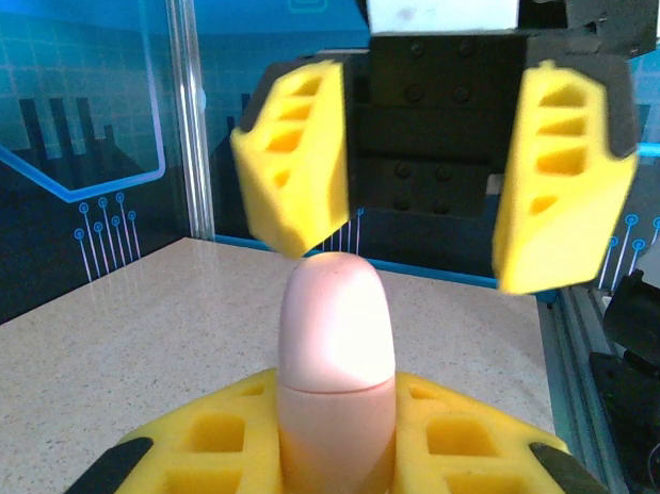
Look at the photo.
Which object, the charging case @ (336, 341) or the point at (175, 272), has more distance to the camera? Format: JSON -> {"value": "point at (175, 272)"}
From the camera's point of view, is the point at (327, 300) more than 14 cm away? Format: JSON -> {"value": false}
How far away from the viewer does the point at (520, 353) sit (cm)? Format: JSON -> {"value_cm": 52.3}
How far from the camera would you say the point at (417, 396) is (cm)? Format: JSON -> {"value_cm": 7.7}
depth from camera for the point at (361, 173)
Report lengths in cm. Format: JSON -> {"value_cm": 16.9}
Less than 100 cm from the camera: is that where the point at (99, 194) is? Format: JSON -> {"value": true}
